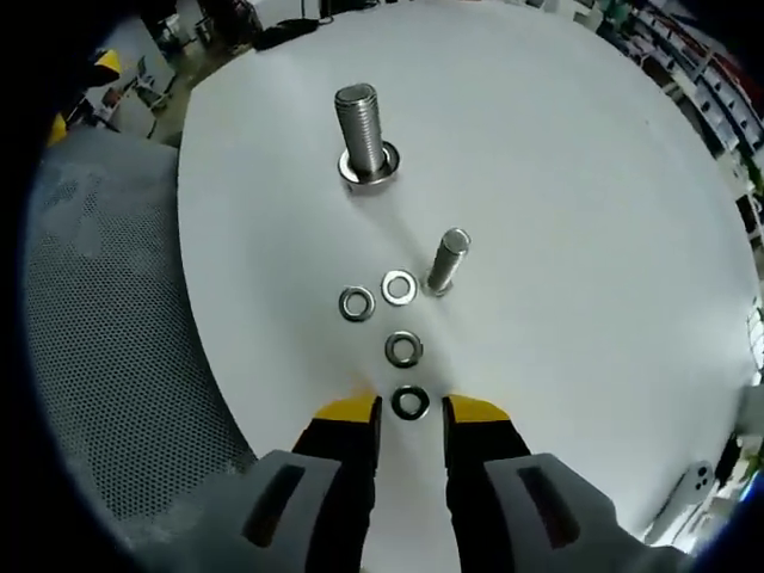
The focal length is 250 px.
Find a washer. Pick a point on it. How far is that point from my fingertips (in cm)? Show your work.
Where the fingertips would meet: at (419, 390), depth ≈ 12.8 cm
Washer: at (399, 301), depth ≈ 13.6 cm
Forward = object depth - fingertip depth = 13.6 - 12.8 = 0.8 cm
Right of the fingertips ≈ -1.1 cm
Down from the fingertips ≈ -4.8 cm
Distance = sqrt(forward^2 + right^2 + down^2) = sqrt(0.8^2 + (-1.1)^2 + (-4.8)^2) = 5.0 cm
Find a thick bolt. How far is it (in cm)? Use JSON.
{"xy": [356, 106], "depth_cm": 8.9}
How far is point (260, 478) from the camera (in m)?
0.045
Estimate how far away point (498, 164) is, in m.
0.155
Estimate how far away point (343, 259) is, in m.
0.143
